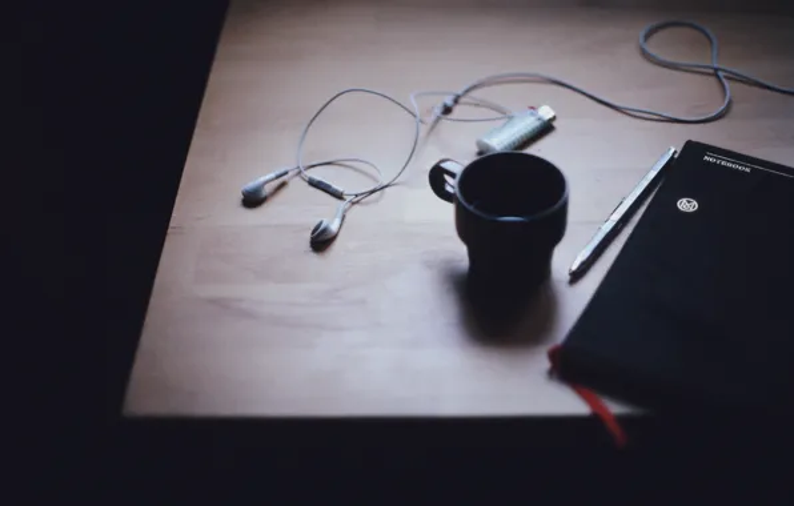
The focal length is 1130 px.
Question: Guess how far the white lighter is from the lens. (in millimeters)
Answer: 927mm

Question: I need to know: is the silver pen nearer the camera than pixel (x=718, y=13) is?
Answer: Yes

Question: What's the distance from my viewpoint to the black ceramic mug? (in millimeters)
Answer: 779mm

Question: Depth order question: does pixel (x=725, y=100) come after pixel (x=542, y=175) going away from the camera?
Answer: Yes

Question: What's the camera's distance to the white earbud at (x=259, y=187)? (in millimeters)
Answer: 891mm

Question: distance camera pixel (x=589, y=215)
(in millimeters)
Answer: 868mm

